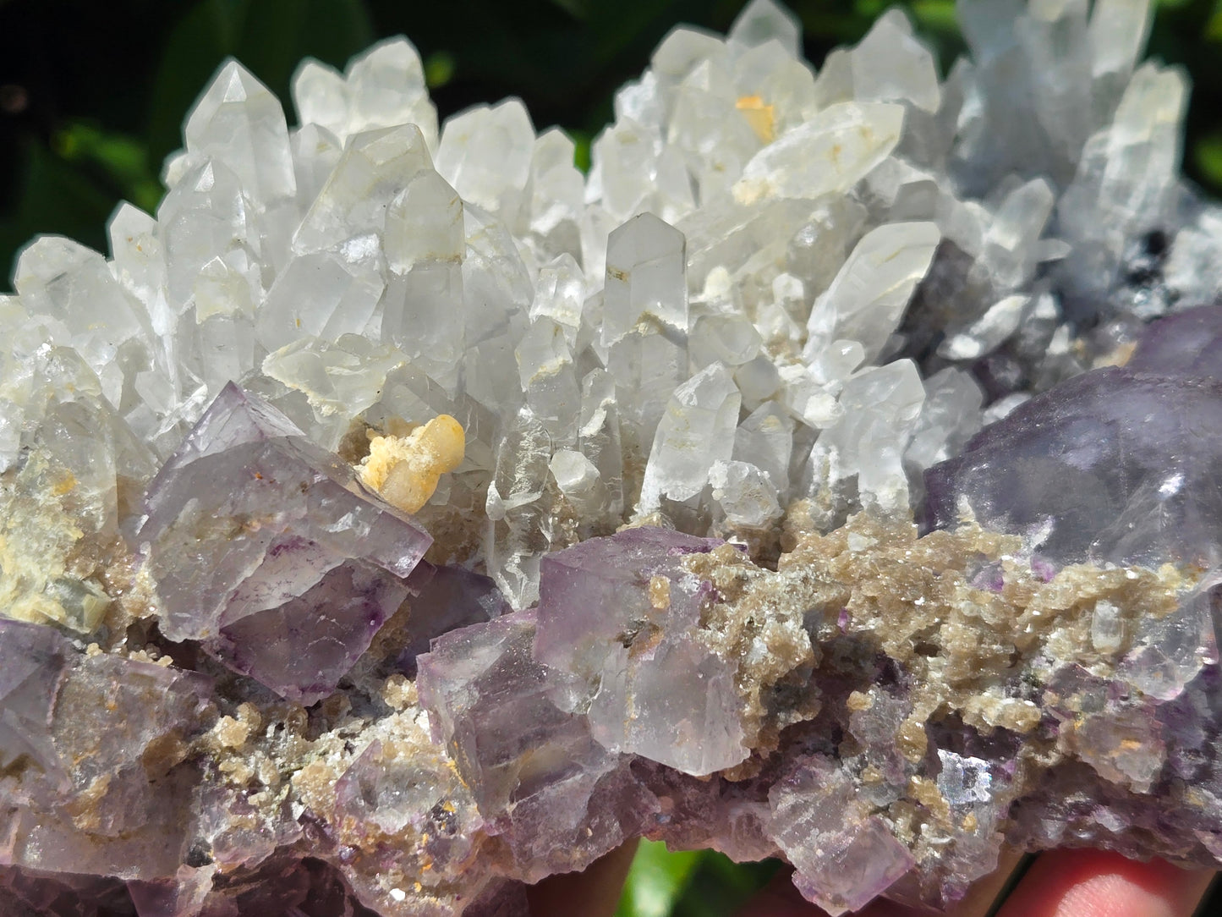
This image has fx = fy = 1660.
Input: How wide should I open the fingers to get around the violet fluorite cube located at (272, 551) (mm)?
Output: 23 millimeters
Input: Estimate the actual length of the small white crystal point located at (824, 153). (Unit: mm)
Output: 19 millimeters
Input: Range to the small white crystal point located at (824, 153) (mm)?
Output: 166 millimeters
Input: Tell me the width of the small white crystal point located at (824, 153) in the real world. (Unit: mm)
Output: 8 millimeters
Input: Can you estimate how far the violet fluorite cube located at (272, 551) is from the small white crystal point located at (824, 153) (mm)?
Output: 69 millimeters
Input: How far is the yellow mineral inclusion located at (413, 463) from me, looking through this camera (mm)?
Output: 145 millimeters
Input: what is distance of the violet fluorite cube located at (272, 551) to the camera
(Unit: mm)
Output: 138 millimeters
